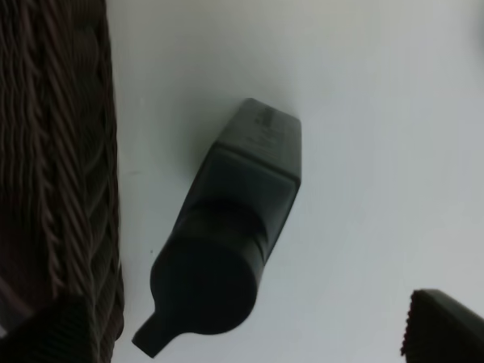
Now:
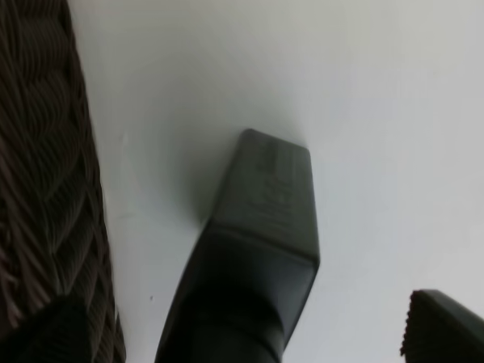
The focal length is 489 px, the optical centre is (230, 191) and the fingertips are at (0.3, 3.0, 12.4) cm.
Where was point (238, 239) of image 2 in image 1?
[237, 158]
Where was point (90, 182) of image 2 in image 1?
[108, 135]
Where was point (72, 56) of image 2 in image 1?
[103, 21]
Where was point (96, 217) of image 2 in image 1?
[111, 168]
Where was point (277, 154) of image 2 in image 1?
[273, 116]
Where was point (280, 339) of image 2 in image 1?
[264, 245]
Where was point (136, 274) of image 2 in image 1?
[139, 228]
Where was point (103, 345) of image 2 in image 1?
[106, 288]
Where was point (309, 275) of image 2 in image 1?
[291, 192]
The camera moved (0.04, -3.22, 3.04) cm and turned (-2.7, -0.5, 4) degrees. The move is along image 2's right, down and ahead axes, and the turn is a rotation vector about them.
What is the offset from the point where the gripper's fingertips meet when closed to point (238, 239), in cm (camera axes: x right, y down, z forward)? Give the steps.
Match in image 1: (237, 158)
Lens distortion: small
Without the rotation = (237, 158) rotated by (2.7, 0.5, -4) degrees = (238, 134)
Parallax in y = 134 - 239 = -105 px
Pixels from centre = 134 - 191 = -57 px
Depth = (focal length * move down - pixels from centre * move ahead) / parallax = (489 * (-3.22) - (-57) * 3.04) / (-105) = (-1574.58 - (-173.28)) / (-105) = -1401.3 / (-105) = 13.3 cm
Right of the camera = (x - centre x) * depth / focal length = (238 - 230) * 13.3 / 489 = 0.2 cm
Down from the camera = (y - centre y) * depth / focal length = (239 - 191) * 13.3 / 489 = 1.3 cm
From the fingertips = (right, down, depth) - fingertips = (0.2, 1.3, 13.3) - (0.3, 3.0, 12.4) = (-0.1, -1.7, 0.9) cm
Would the fingertips close on that exact spot? no
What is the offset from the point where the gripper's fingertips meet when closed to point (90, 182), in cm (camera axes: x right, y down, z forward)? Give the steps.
Match in image 1: (108, 135)
Lens distortion: small
Without the rotation = (108, 135) rotated by (2.7, 0.5, -4) degrees = (107, 120)
Parallax in y = 120 - 182 = -62 px
Pixels from centre = 120 - 191 = -71 px
Depth = (focal length * move down - pixels from centre * move ahead) / parallax = (489 * (-3.22) - (-71) * 3.04) / (-62) = (-1574.58 - (-215.84)) / (-62) = -1358.74 / (-62) = 21.9 cm
Right of the camera = (x - centre x) * depth / focal length = (90 - 230) * 21.9 / 489 = -6.3 cm
Down from the camera = (y - centre y) * depth / focal length = (182 - 191) * 21.9 / 489 = -0.4 cm
From the fingertips = (right, down, depth) - fingertips = (-6.3, -0.4, 21.9) - (0.3, 3.0, 12.4) = (-6.6, -3.4, 9.5) cm
Would the fingertips close on that exact spot? no
